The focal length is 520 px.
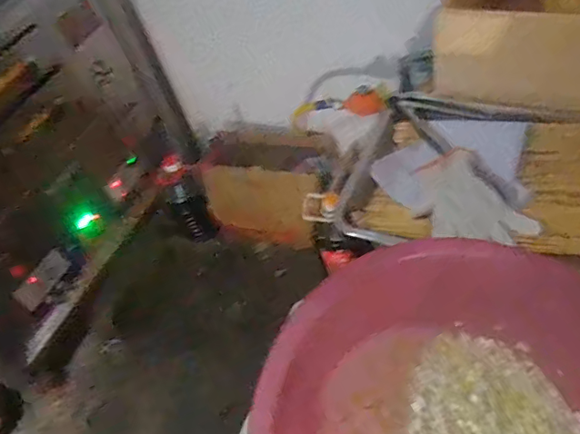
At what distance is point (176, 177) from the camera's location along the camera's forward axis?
1700mm

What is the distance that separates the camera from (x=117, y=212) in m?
1.659

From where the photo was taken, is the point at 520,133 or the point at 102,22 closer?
the point at 520,133

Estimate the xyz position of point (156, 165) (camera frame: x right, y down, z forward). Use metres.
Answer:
(-0.452, -0.174, 1.752)

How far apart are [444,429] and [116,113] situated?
1451mm

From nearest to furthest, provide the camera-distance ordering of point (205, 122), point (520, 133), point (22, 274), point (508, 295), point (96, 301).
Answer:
point (508, 295) → point (520, 133) → point (22, 274) → point (96, 301) → point (205, 122)

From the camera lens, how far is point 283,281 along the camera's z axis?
169.9 cm

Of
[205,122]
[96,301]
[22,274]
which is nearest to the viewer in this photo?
[22,274]

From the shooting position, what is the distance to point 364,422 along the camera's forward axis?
0.467 m

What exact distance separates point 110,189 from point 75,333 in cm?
45.4

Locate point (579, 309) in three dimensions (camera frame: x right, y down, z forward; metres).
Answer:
(0.275, 0.088, 0.490)

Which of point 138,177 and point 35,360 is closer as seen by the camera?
point 35,360

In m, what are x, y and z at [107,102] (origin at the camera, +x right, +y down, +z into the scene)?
(-0.568, -0.358, 1.606)

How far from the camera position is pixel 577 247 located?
24.32 inches

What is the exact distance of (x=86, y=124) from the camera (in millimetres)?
1576

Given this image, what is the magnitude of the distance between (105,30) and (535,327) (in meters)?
1.486

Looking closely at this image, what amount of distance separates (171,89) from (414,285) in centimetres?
144.1

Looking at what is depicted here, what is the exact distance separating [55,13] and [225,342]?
1081 millimetres

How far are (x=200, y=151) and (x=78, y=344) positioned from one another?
2.459 feet

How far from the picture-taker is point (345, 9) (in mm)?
1396

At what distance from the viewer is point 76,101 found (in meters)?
1.544

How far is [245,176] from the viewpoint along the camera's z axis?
65.56 inches

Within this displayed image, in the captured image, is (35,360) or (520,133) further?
(35,360)
